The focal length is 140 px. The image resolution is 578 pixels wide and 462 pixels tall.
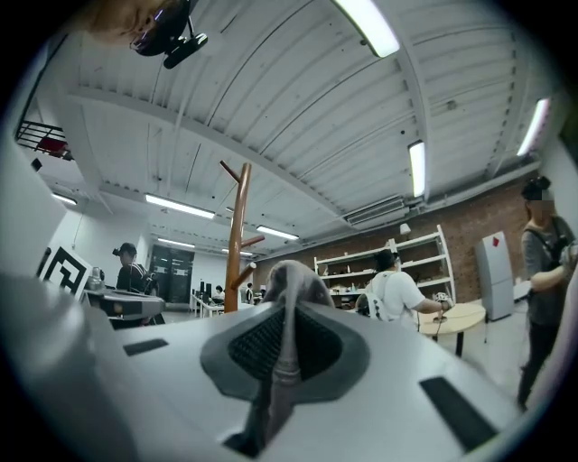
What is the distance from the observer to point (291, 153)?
162.3 centimetres

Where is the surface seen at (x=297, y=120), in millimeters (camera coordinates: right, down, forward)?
(74, -1165, 1204)

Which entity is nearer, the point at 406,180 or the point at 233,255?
the point at 233,255

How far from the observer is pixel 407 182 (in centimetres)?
199.9

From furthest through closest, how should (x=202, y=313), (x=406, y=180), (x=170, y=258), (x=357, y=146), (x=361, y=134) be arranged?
1. (x=170, y=258)
2. (x=202, y=313)
3. (x=406, y=180)
4. (x=357, y=146)
5. (x=361, y=134)

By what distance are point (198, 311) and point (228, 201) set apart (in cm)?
397.0

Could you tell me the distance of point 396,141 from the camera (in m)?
1.307

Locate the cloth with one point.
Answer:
(291, 280)

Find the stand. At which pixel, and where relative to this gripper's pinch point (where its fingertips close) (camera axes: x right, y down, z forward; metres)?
[237, 244], offset (-0.130, -0.020, 0.231)

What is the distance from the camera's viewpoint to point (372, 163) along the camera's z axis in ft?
5.640

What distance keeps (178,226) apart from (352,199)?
4507 millimetres

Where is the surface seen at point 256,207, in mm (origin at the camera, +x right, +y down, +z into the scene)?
(-710, -496, 2744)

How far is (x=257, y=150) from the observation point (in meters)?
1.543

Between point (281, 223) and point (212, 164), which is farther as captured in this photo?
point (281, 223)

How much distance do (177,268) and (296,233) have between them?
4.184m

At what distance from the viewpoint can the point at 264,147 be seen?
1510mm

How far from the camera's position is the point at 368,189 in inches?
88.84

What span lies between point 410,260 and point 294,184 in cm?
272.4

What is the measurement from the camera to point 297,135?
4.532ft
